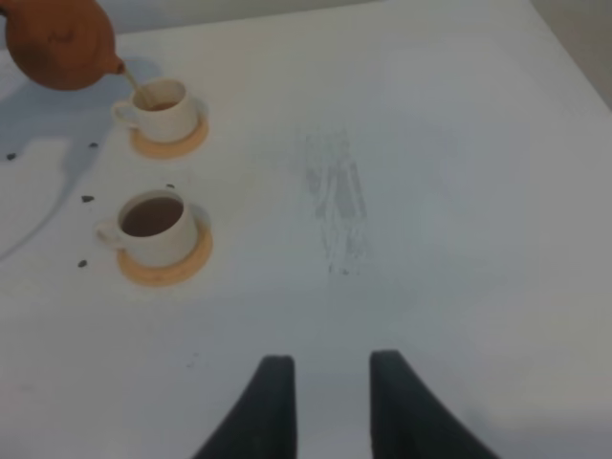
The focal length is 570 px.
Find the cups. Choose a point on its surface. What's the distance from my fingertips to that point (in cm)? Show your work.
Where the fingertips would meet: at (326, 381), depth: about 12.0 cm
Cups: at (153, 228), depth: about 42.3 cm
Ahead = object depth - fingertip depth = 42.3 - 12.0 = 30.3 cm
Right of the fingertips: about -11.5 cm
Down from the fingertips: about -3.5 cm
Distance = sqrt(ahead^2 + right^2 + down^2) = sqrt(30.3^2 + (-11.5)^2 + (-3.5)^2) = 32.6 cm
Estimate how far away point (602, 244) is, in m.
0.41
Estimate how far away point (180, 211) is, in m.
0.42
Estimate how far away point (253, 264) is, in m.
0.43
